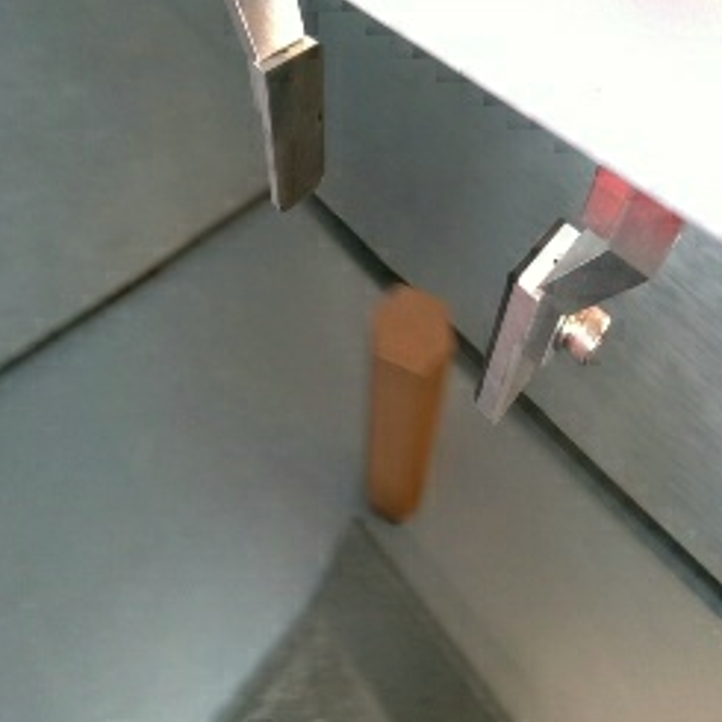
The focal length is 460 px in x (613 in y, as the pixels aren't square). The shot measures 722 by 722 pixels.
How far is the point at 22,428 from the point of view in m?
0.262

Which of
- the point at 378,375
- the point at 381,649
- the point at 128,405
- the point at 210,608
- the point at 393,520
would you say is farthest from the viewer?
the point at 128,405

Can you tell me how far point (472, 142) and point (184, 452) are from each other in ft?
0.736

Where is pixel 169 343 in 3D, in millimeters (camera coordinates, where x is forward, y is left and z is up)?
(295, 123, 8)

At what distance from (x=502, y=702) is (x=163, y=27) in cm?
36.4

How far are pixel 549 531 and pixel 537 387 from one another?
2.39 inches

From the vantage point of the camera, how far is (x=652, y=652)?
21.6 cm

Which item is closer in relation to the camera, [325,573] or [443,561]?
[325,573]

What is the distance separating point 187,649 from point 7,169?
0.768ft

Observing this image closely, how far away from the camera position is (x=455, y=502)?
0.819 ft

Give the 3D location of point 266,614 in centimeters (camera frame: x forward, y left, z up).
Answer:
(21.9, 4.5, -9.1)

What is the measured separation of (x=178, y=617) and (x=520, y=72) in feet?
0.729

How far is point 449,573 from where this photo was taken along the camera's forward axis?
0.232 m

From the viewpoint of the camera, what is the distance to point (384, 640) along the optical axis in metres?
0.195

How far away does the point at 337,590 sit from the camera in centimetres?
20.7

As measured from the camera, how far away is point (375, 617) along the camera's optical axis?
7.76 inches

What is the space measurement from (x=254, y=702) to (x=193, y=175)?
26.0 centimetres

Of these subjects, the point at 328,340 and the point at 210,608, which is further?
the point at 328,340

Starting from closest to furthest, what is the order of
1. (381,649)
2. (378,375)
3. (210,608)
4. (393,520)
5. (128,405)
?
(378,375) → (381,649) → (210,608) → (393,520) → (128,405)

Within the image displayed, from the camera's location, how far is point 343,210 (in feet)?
1.117

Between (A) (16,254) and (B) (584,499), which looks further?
(A) (16,254)

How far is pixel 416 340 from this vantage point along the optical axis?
0.171m

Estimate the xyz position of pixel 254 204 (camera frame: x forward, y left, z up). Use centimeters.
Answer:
(36.2, 8.3, 9.2)
